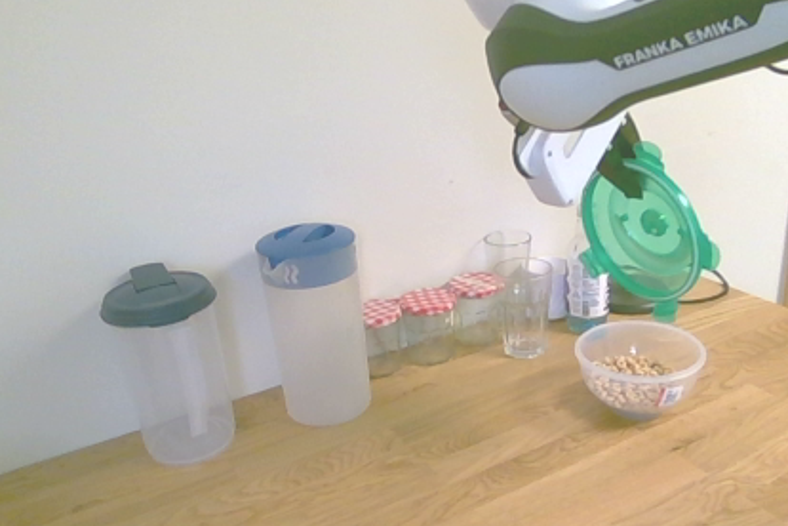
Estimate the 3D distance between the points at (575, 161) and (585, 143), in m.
0.019
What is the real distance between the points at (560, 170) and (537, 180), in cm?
2.2
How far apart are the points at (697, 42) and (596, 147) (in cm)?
27.5
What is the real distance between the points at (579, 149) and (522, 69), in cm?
20.2
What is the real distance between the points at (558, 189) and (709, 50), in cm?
25.8
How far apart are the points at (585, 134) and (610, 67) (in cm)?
22.0
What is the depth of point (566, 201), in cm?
68.8
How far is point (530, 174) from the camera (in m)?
0.669
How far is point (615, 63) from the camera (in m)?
0.458
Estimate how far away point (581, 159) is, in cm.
68.7
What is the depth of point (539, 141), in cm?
64.9
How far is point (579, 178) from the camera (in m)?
0.692
